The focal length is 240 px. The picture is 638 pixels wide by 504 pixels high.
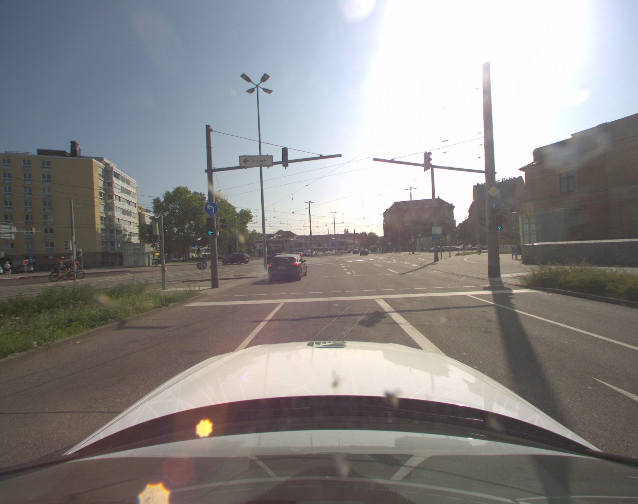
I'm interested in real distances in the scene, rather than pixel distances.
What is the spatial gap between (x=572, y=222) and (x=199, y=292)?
98.8ft

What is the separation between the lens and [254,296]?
27.9ft

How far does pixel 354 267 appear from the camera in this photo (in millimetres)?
22246

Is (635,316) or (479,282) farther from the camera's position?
(479,282)

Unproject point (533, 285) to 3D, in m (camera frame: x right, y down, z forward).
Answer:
(7.96, 1.31, 9.06)

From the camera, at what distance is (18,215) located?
4674 centimetres

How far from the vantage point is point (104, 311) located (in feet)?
17.7

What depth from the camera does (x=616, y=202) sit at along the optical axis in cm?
2377

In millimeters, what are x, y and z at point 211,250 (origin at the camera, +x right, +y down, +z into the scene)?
(-27461, 83, 58338)

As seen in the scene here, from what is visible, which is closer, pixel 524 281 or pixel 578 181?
pixel 524 281

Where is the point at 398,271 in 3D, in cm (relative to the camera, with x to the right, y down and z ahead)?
(548, 150, 1746)

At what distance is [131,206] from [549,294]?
81.8m

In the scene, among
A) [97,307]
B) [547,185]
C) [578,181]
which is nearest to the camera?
[97,307]

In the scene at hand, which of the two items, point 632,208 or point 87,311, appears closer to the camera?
point 87,311

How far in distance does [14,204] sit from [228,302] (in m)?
70.3

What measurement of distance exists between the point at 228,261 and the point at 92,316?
34.2m

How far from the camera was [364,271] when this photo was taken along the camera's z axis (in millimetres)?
17998

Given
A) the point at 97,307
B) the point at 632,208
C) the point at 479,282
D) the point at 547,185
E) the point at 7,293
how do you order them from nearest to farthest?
the point at 97,307 → the point at 479,282 → the point at 7,293 → the point at 632,208 → the point at 547,185

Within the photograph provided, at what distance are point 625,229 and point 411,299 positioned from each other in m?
31.5

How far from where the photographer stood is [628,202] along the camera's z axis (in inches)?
912

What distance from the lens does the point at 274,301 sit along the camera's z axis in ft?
24.8

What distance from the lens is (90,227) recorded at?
5009 cm

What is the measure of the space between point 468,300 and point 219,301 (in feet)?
25.0
